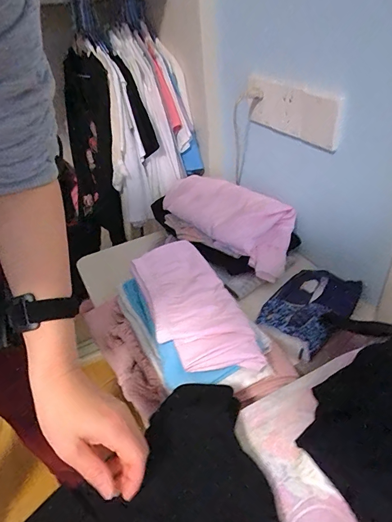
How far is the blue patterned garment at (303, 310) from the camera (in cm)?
65.0
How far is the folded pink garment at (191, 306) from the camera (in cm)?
58.5
